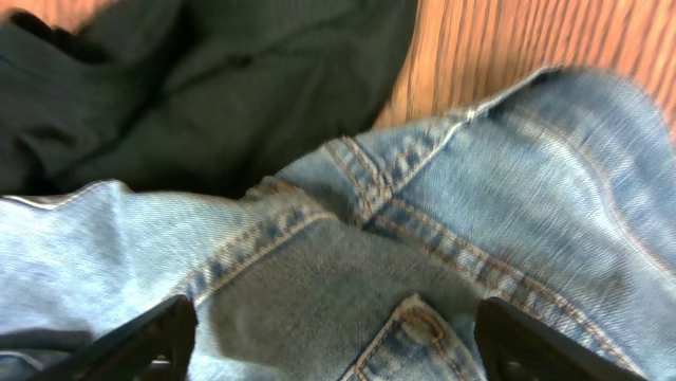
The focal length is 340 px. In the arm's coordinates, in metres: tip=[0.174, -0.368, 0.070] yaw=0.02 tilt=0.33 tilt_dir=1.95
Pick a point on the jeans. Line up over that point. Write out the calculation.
Jeans: at (503, 200)
Where the gripper would land: (337, 302)
Error right in the image ≈ 0.052 m
Error up in the image ≈ 0.029 m
Image right, in the arm's axes = (cos(yaw), sin(yaw)) = (cos(0.02), sin(0.02)) = (1.000, 0.020)
Image up, in the arm's axes = (-sin(yaw), cos(yaw)) = (-0.020, 1.000)
Move = error right × image right + error up × image up = 0.052 × (1.000, 0.020) + 0.029 × (-0.020, 1.000) = (0.051, 0.030) m
Target = tip + move = (0.174, -0.368) + (0.051, 0.030) = (0.225, -0.338) m
Length of the move = √(0.051² + 0.030²) = 0.059 m
Lined up already (within 0.02 m)? 0.059 ≥ 0.02, so no
